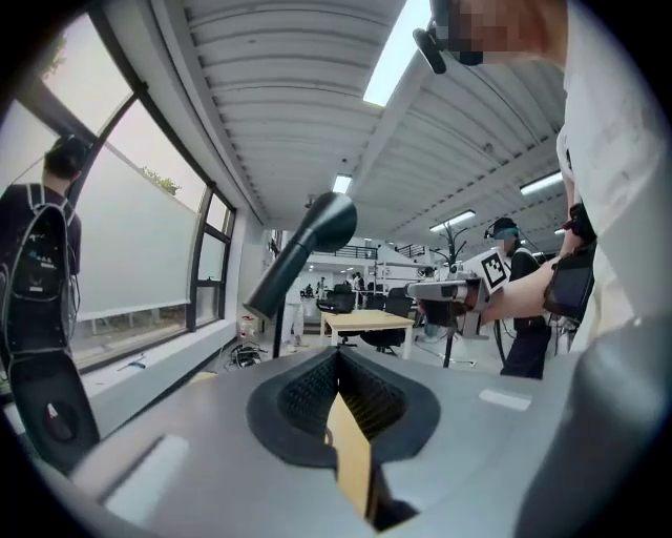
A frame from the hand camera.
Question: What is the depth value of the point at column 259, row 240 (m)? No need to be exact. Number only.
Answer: 3.94

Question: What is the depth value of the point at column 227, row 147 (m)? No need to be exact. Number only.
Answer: 1.49

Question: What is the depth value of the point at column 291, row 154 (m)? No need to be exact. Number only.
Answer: 1.91

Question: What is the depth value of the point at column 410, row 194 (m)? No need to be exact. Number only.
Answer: 2.75

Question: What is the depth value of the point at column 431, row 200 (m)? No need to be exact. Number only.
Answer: 2.82

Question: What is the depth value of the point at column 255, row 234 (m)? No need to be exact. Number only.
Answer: 3.55

